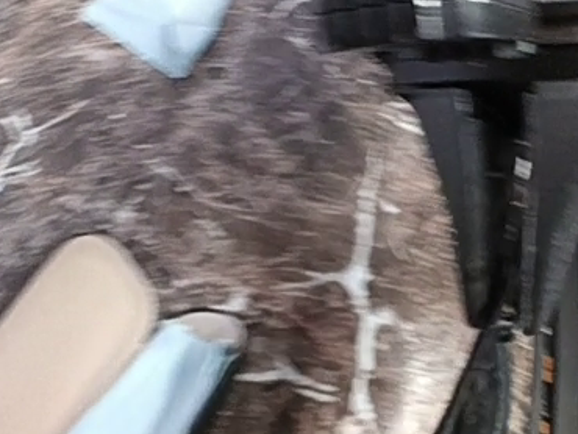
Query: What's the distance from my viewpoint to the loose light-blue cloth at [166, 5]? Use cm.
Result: About 40.1 centimeters.
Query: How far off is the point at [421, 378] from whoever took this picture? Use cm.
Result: That's 26.4 centimeters.
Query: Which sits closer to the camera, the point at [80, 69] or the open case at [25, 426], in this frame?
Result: Looks like the open case at [25, 426].
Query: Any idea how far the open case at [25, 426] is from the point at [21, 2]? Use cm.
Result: Just about 33.9 centimeters.
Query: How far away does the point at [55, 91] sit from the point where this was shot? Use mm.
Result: About 332 millimeters from the camera.
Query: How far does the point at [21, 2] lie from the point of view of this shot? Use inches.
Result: 15.0 inches or so.
